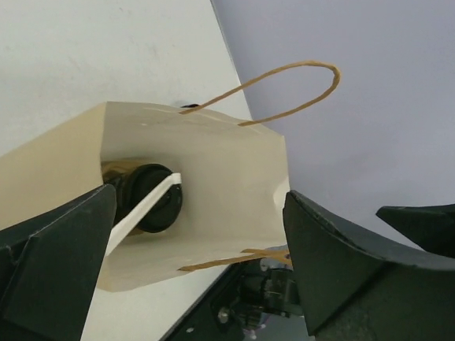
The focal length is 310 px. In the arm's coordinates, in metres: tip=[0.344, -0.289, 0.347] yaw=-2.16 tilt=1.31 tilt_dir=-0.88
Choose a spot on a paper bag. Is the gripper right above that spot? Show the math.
Paper bag: at (230, 161)
Going straight down, the gripper lands at: (5, 225)
Offset right in the picture ≈ 0.174 m
Offset up in the picture ≈ 0.079 m
Picture right, in the arm's axes = (cos(yaw), sin(yaw)) = (cos(-2.16), sin(-2.16)) = (-0.556, -0.831)
Picture up, in the arm's axes = (-sin(yaw), cos(yaw)) = (0.831, -0.556)
Move = offset right · picture right + offset up · picture up = 0.174 · (-0.556, -0.831) + 0.079 · (0.831, -0.556) = (-0.031, -0.189) m
Target = tip + move = (0.344, -0.289) + (-0.031, -0.189) = (0.313, -0.478) m
Distance to move = √((-0.031)² + (-0.189)²) = 0.192 m
Lined up (within 0.02 m)? 0.192 ≥ 0.02, so no
